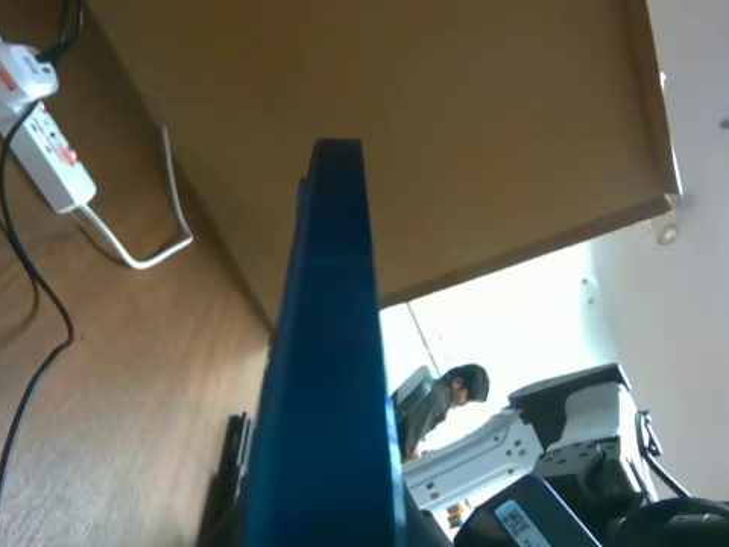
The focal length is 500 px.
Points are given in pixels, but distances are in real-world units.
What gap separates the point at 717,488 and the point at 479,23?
394.1cm

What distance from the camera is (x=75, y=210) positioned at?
0.495 meters

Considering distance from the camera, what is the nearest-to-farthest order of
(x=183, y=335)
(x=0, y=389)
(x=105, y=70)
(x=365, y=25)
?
1. (x=0, y=389)
2. (x=183, y=335)
3. (x=105, y=70)
4. (x=365, y=25)

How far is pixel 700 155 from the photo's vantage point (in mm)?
2555

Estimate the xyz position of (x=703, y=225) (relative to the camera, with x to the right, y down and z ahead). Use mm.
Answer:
(1805, -254, 2713)

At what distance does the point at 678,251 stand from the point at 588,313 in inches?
22.67

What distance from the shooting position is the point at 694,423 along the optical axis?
3.238 meters

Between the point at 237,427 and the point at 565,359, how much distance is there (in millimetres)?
2927

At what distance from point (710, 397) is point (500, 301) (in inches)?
57.97

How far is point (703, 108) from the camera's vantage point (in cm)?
245.3

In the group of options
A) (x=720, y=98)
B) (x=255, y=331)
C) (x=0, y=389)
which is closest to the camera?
(x=0, y=389)

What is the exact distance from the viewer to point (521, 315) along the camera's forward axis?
9.970 feet

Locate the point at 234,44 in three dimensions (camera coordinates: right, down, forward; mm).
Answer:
(-206, -362, 768)

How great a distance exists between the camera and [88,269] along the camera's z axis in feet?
1.571

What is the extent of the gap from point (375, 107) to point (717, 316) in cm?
297.1

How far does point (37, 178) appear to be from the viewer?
0.450 meters

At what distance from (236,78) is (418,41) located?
29.6cm

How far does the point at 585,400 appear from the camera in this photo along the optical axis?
47.2cm

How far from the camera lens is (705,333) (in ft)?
9.777

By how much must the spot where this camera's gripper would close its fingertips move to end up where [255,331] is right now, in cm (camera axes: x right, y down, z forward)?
(-19.1, 7.2, 78.8)

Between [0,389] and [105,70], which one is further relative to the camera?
[105,70]

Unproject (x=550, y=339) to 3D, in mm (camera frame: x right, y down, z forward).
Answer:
(1138, 407, 3095)

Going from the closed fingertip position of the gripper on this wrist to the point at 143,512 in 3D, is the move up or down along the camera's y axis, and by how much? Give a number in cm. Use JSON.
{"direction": "down", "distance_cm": 17.5}

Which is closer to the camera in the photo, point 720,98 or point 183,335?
point 183,335

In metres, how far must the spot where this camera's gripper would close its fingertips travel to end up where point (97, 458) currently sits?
0.384

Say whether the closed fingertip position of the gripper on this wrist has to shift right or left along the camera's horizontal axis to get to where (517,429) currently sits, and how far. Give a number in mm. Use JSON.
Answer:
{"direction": "right", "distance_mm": 160}

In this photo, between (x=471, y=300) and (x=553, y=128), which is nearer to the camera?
(x=553, y=128)
